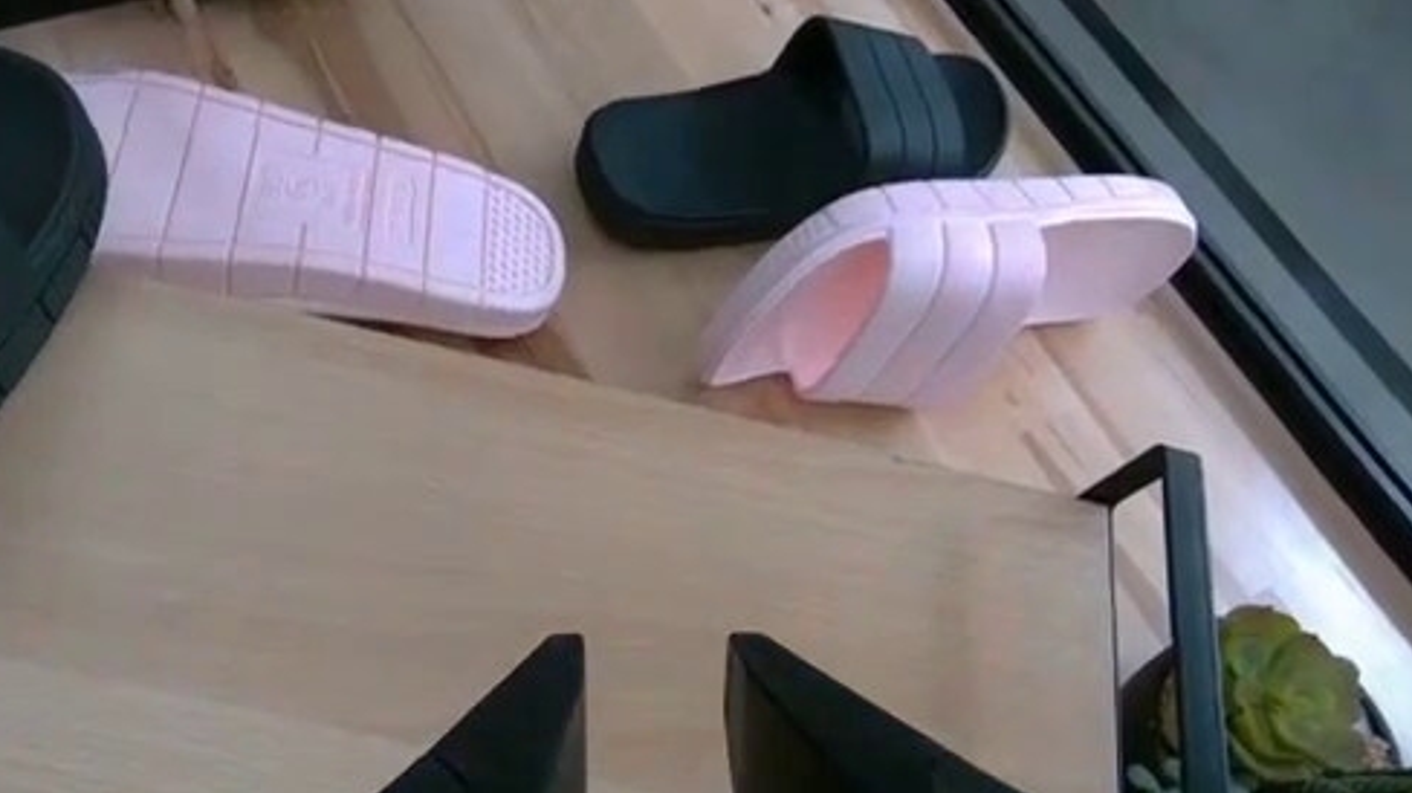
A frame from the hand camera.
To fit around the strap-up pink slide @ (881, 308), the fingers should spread 99 mm.
